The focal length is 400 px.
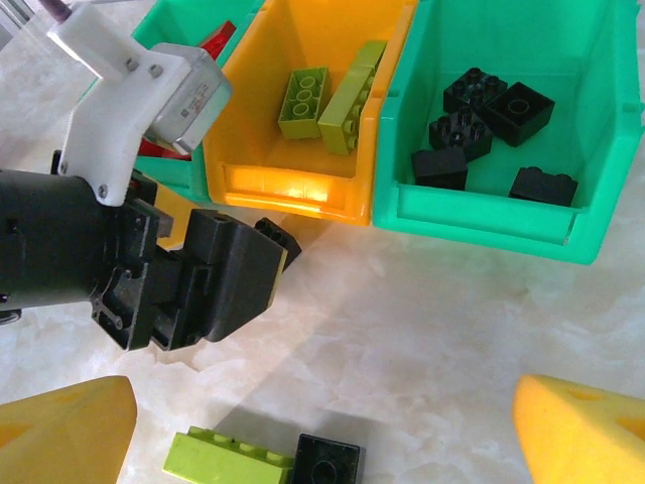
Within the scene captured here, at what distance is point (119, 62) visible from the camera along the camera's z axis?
0.168 meters

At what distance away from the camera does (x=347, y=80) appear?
305mm

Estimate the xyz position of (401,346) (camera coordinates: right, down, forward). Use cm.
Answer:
(4.7, 5.9, 23.5)

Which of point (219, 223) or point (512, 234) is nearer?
point (219, 223)

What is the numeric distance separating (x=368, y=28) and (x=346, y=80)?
0.049 m

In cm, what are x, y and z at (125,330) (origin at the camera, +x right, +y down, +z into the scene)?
(-8.3, 3.5, 16.7)

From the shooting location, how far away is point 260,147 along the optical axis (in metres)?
0.316

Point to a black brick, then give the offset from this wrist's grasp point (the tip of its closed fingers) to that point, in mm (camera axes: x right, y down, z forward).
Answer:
(326, 463), offset (1, 72, 101)

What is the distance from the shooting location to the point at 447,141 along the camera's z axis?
0.267 meters

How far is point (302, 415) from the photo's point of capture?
0.753ft

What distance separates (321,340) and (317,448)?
2.59 inches

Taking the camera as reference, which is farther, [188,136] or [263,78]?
[263,78]

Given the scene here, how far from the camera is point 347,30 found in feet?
1.053

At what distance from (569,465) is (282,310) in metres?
0.205

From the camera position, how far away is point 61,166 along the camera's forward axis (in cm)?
17.8

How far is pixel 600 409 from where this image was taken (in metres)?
0.072

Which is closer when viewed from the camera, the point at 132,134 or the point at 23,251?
the point at 23,251

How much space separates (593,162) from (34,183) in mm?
256

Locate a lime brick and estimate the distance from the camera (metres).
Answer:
[228, 461], 0.197 metres
